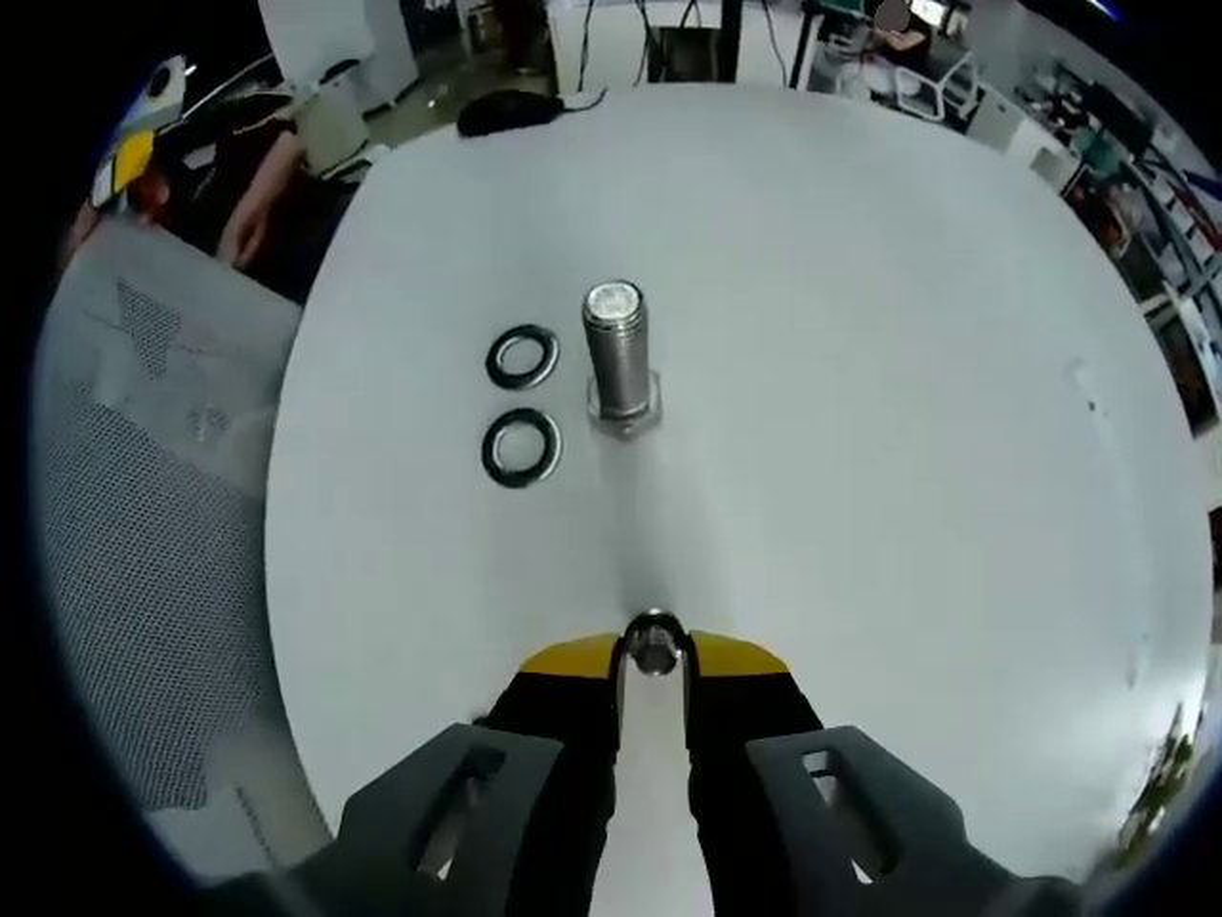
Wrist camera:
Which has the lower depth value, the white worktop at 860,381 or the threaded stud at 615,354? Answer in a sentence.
Of the two, the white worktop at 860,381 and the threaded stud at 615,354, the one nearest the camera is the threaded stud.
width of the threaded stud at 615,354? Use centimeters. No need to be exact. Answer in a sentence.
The estimated width of the threaded stud at 615,354 is 2 centimeters.
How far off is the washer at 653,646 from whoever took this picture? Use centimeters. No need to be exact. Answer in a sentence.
In camera coordinates, the washer at 653,646 has a depth of 12 centimeters.
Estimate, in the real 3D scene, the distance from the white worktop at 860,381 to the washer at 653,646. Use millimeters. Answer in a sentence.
The distance from the white worktop at 860,381 to the washer at 653,646 is 153 millimeters.
